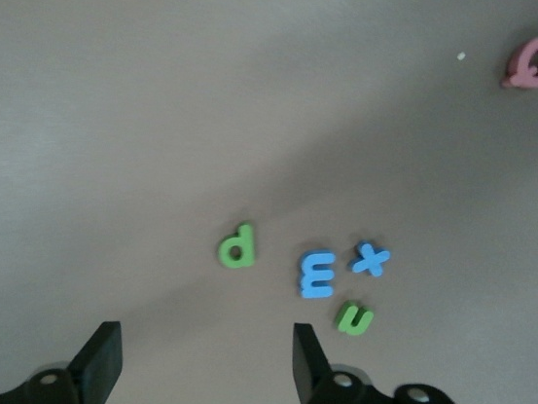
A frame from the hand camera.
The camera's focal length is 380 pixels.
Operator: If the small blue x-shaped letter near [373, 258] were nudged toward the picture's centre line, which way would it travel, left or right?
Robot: left
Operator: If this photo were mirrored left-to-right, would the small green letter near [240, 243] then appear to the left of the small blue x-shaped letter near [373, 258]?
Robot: no
